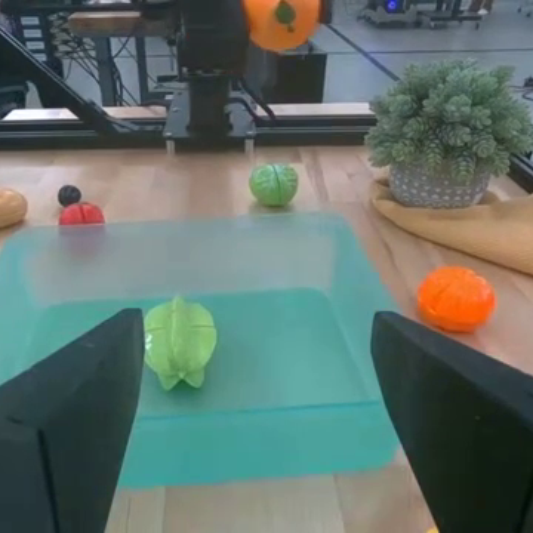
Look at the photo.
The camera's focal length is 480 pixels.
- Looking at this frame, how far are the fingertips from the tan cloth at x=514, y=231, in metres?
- 0.411 metres.
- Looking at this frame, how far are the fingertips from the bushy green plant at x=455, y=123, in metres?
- 0.383 metres.
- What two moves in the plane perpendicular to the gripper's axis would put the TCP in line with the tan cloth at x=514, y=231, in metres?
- 0.258 metres right, 0.067 metres down.
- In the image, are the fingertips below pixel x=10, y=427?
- No.
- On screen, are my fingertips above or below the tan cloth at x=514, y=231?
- Below.
